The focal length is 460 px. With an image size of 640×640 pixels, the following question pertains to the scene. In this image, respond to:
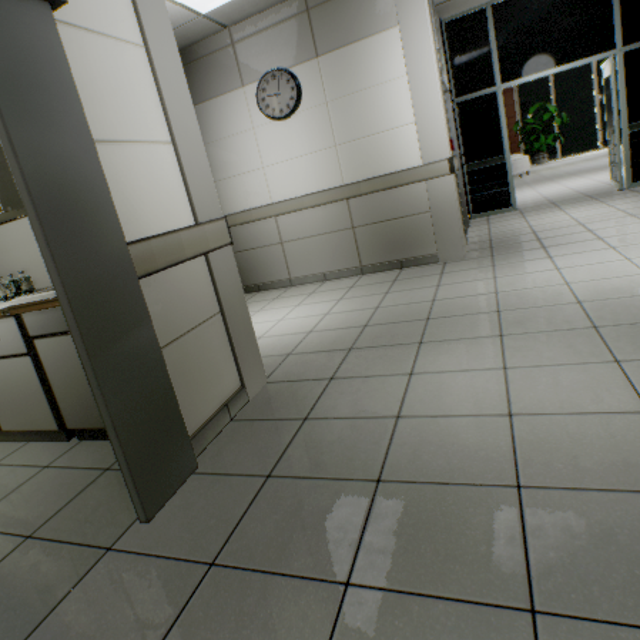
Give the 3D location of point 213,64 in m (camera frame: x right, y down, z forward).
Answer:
(-1.37, -3.23, 5.58)

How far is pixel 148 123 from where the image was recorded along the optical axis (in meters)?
2.29

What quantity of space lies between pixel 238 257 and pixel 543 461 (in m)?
5.17

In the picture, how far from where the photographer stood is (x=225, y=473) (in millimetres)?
2144

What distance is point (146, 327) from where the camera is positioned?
6.58 ft

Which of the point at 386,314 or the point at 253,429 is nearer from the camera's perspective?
the point at 253,429

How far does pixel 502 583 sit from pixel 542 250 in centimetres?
434

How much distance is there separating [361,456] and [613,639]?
3.42 feet

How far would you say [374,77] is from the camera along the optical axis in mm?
5115

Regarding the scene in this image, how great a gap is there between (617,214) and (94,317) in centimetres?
624

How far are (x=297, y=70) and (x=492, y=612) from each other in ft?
18.2

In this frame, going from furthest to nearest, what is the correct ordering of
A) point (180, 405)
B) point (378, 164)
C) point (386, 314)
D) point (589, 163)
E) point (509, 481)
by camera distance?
point (589, 163) > point (378, 164) > point (386, 314) > point (180, 405) > point (509, 481)

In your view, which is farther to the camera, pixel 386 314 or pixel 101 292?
pixel 386 314

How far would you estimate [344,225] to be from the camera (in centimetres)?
577

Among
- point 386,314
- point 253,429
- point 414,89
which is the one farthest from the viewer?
point 414,89

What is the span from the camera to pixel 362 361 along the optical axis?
3.13 metres

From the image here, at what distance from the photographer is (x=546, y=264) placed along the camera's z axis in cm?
445

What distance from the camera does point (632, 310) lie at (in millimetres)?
3008

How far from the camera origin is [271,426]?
8.20 feet

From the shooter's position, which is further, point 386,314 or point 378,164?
point 378,164

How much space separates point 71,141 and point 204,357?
50.1 inches

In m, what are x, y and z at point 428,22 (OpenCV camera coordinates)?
(1.10, -3.09, 4.78)

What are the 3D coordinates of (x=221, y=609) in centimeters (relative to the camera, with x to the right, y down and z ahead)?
(-31, 90, 142)
